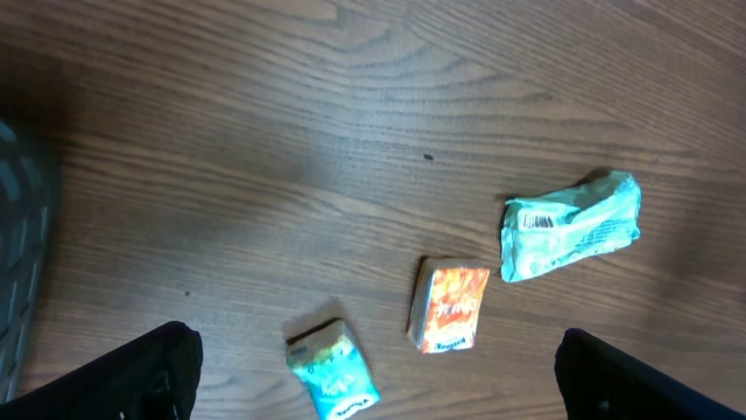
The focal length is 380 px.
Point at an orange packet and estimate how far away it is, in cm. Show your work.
Position in the image: (451, 280)
Edge pixels: (436, 353), (457, 259)
Span in pixels = √((457 − 436)² + (353 − 259)²) = 96 px
Actual span ≈ 7.8 cm
Distance from the camera = focal length × actual span / span in pixels = 380 × 7.8 / 96 = 30.9 cm
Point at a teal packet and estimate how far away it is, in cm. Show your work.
Position in the image: (568, 225)
Edge pixels: (501, 243), (638, 206)
Span in pixels = √((638 − 501)² + (243 − 206)²) = 142 px
Actual span ≈ 11.9 cm
Distance from the camera = focal length × actual span / span in pixels = 380 × 11.9 / 142 = 31.8 cm
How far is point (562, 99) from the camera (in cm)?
31.2
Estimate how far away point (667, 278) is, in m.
0.401
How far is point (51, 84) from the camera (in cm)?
21.9
